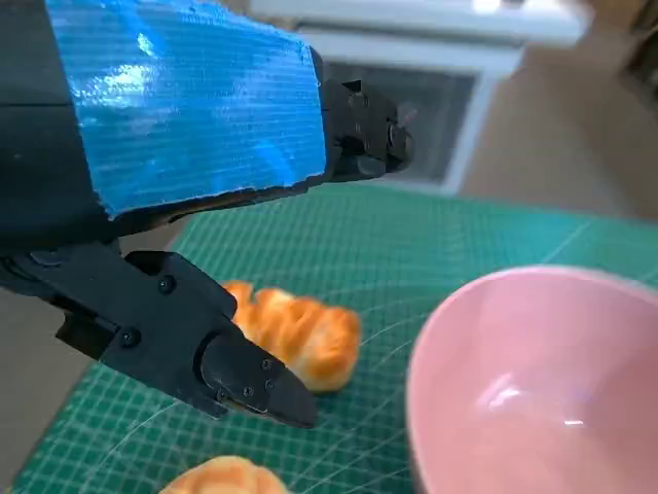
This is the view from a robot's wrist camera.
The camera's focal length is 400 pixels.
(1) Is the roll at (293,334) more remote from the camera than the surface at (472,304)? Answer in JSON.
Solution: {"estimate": true}
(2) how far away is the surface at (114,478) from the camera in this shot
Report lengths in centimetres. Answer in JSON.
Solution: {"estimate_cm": 23.2}
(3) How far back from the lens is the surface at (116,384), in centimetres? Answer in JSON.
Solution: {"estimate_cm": 27.2}
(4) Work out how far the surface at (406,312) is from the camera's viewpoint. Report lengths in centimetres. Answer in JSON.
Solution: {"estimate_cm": 32.7}
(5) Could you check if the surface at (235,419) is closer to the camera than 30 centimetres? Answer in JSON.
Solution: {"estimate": true}
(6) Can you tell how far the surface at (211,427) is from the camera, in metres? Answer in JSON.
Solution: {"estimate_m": 0.254}
